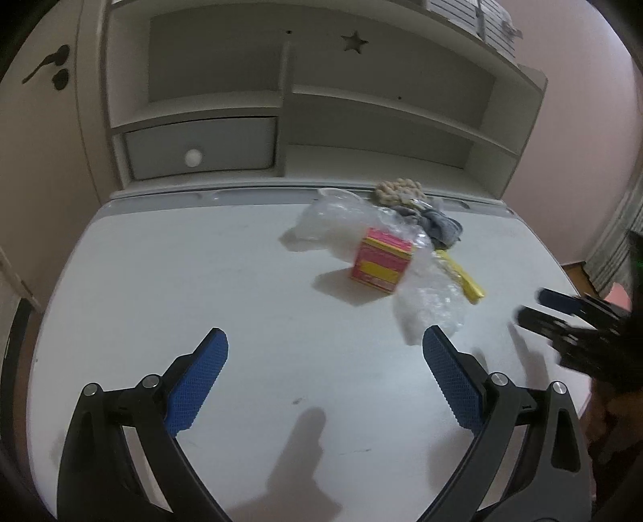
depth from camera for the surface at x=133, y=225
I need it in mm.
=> 231
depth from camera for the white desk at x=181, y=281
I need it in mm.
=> 193
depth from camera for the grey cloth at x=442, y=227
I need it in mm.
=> 258
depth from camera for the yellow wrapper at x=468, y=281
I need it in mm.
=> 233
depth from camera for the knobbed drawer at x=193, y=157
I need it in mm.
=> 286
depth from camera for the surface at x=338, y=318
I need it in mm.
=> 195
